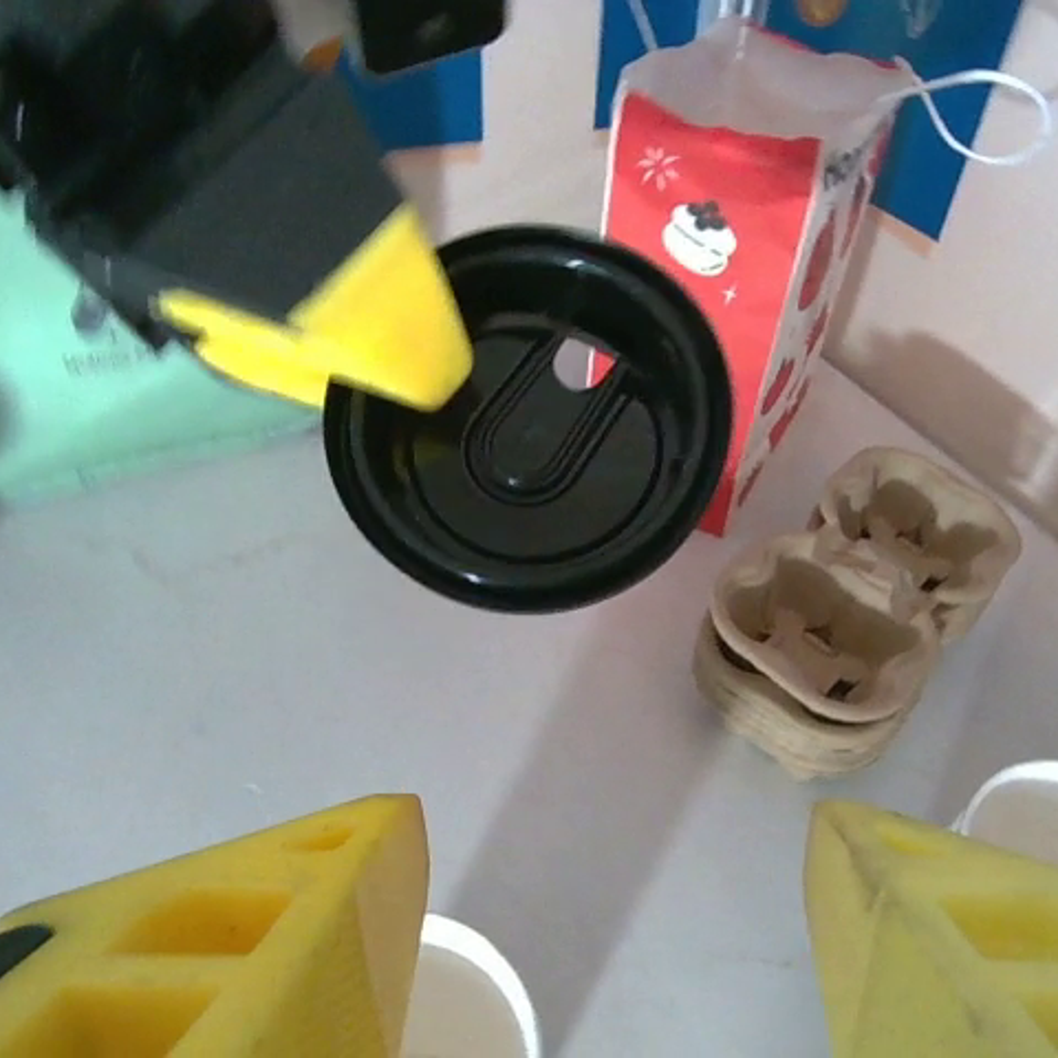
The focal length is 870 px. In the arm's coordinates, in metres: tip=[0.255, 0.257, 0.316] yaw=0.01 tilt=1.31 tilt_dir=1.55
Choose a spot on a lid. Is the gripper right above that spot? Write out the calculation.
Lid: pixel (532, 419)
Going straight down, the gripper lands: below the picture
Offset right in the picture ≈ -0.017 m
Offset up in the picture ≈ 0.122 m
Picture right, in the arm's axes = (cos(yaw), sin(yaw)) = (cos(0.01), sin(0.01)) = (1.000, 0.010)
Picture up, in the arm's axes = (-sin(yaw), cos(yaw)) = (-0.010, 1.000)
Move = offset right × picture right + offset up × picture up = -0.017 × (1.000, 0.010) + 0.122 × (-0.010, 1.000) = (-0.018, 0.122) m
Goal = tip + move = (0.255, 0.257) + (-0.018, 0.122) = (0.237, 0.379) m
Length of the move = √((-0.018)² + 0.122²) = 0.123 m
Lined up (within 0.02 m)? 0.123 ≥ 0.02, so no
